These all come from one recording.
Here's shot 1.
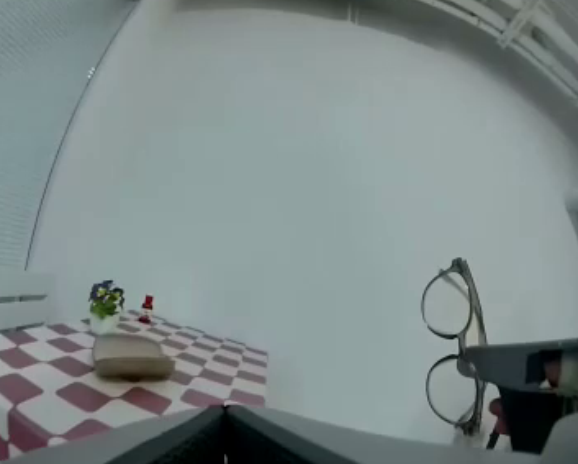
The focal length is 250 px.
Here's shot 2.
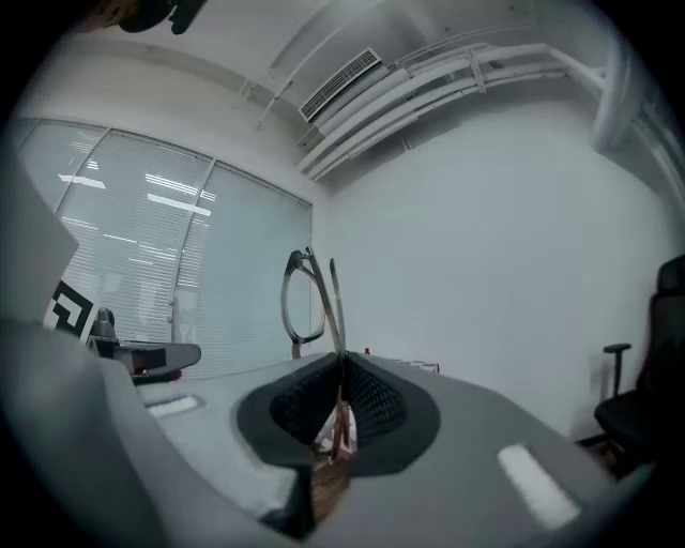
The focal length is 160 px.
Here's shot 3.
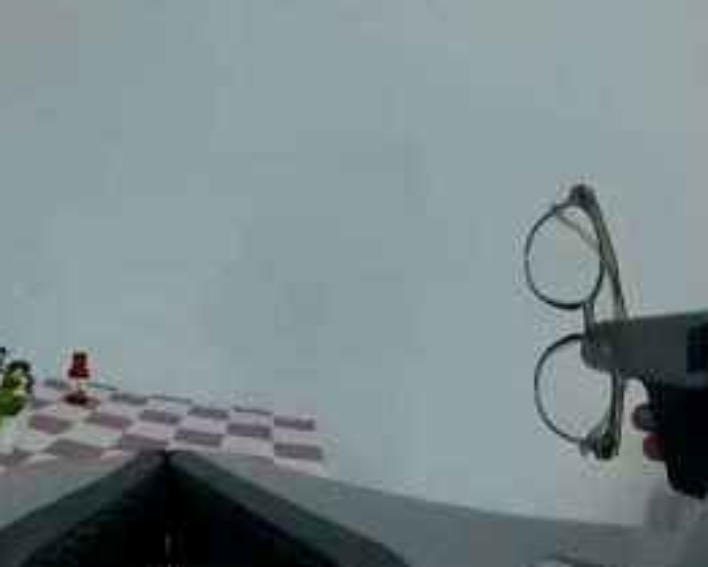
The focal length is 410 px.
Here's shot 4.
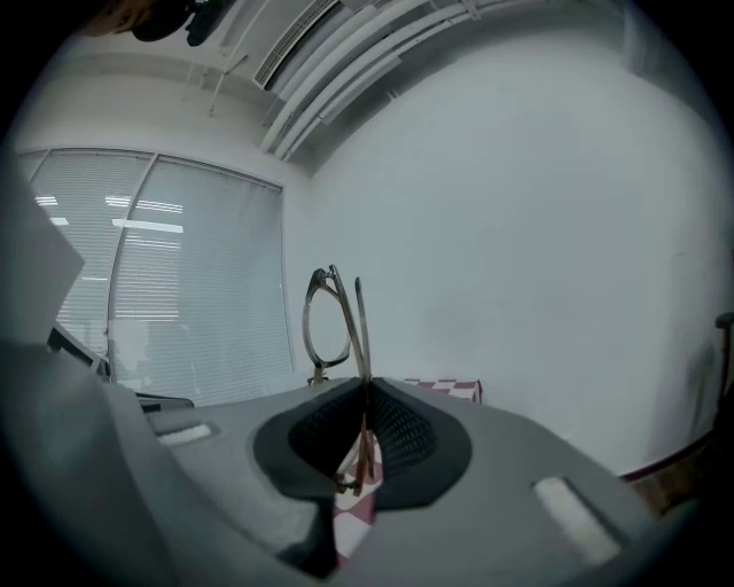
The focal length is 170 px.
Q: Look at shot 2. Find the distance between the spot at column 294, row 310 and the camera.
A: Somewhere near 138.4 cm.
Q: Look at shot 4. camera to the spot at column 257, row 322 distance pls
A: That's 97.5 cm.
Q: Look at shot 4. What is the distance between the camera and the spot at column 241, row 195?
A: 104.1 cm or so.
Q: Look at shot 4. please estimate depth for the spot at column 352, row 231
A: Depth: 110.8 cm.
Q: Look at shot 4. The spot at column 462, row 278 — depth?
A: 67.5 cm from the camera.
